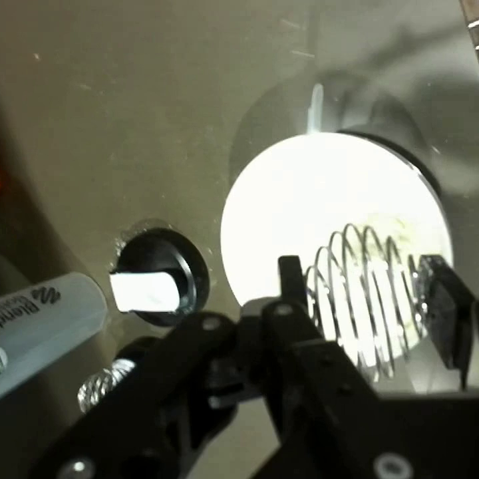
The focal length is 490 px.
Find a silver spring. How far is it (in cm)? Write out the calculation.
Position in the image: (365, 298)
Endpoints: (318, 249), (416, 341)
Apparent span = √((416 - 318)² + (341 - 249)²) = 134 px
Physical span ≈ 9.0 cm
Depth = focal length · physical span / apparent span = 490 · 9.0 / 134 = 32.9 cm
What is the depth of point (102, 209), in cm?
49.7
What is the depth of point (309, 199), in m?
0.337
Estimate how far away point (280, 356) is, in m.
0.107
